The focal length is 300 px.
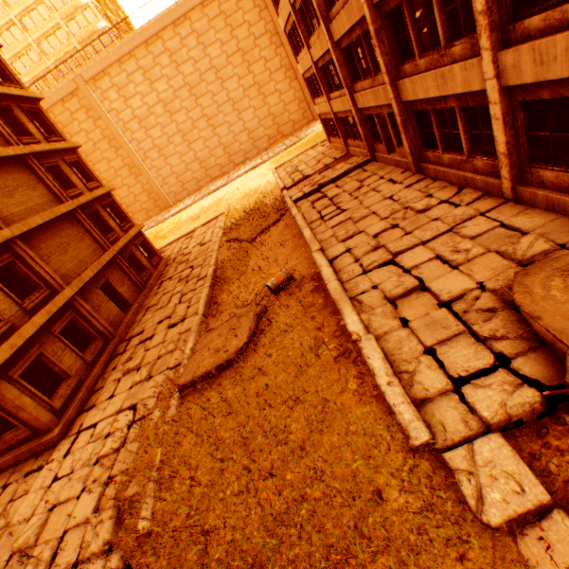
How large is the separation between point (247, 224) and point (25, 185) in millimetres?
11607

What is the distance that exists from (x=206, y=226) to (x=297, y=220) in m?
14.8

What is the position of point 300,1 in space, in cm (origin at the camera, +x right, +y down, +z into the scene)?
(84, -1491, 1578)

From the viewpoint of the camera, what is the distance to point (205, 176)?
44143 mm

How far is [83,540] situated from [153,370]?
16.7 ft

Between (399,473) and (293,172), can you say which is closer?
(399,473)

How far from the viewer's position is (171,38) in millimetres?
36445

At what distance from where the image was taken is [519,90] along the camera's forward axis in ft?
20.9

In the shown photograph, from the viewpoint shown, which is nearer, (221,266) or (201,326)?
(201,326)

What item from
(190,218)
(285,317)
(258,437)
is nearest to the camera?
(258,437)

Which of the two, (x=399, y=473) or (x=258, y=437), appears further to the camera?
(x=258, y=437)

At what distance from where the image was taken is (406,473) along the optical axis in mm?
4193

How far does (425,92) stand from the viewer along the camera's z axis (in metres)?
9.25

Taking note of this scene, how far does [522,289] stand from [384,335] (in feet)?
8.12

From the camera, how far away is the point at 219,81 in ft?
128

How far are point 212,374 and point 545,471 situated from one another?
683 cm

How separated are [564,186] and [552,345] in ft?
14.2

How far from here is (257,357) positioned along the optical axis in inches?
306

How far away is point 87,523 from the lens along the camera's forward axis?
6.69 metres

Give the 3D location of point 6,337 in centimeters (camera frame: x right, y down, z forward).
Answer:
(-962, 183, 1047)

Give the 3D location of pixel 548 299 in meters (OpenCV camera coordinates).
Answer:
(4.06, 0.23, 4.66)

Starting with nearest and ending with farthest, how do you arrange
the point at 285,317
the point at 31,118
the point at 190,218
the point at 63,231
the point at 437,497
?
the point at 437,497
the point at 285,317
the point at 63,231
the point at 31,118
the point at 190,218

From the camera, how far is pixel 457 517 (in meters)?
3.62
